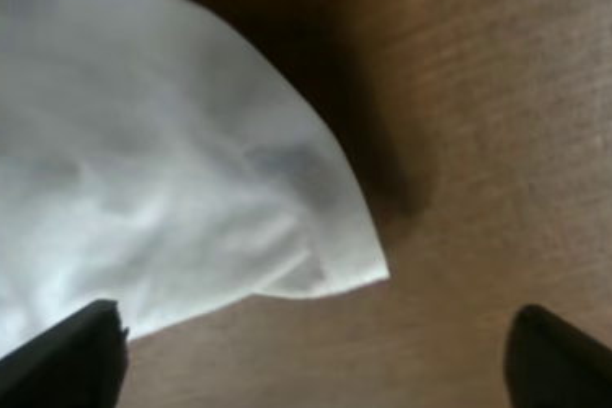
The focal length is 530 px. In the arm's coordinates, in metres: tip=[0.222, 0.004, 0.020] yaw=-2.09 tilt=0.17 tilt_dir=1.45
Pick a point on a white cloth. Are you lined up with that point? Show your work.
White cloth: pixel (67, 154)
Going straight down, the gripper lands at: (331, 247)
Gap right in the image ≈ -0.061 m
Gap up in the image ≈ 0.015 m
Image right, in the arm's axes = (cos(yaw), sin(yaw)) = (cos(-2.09), sin(-2.09)) = (-0.496, -0.868)
Image up, in the arm's axes = (-sin(yaw), cos(yaw)) = (0.868, -0.496)
Move = gap right · image right + gap up · image up = -0.061 · (-0.496, -0.868) + 0.015 · (0.868, -0.496) = (0.043, 0.046) m
New position = tip + move = (0.222, 0.004) + (0.043, 0.046) = (0.265, 0.050) m
Length of the move = √(0.043² + 0.046²) = 0.063 m
Lined up (within 0.02 m)? 0.063 ≥ 0.02, so no
